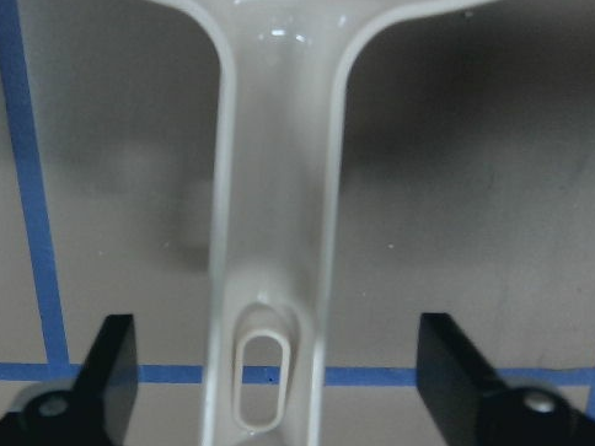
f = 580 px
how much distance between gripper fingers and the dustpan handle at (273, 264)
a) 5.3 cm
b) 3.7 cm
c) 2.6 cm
c
